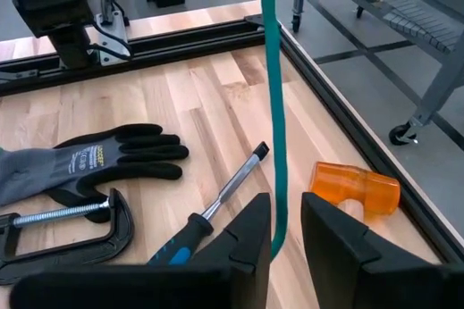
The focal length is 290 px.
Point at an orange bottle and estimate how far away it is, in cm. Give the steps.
Location: (341, 182)
Edges: (312, 179), (399, 196)
Size in the image = √((399 - 312)² + (196 - 179)²) = 89 px
Physical size ≈ 9.8 cm
Distance = focal length · physical size / size in the image = 290 · 9.8 / 89 = 31.9 cm
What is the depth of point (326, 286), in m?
0.077
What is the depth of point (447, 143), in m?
1.466
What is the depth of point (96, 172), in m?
0.365
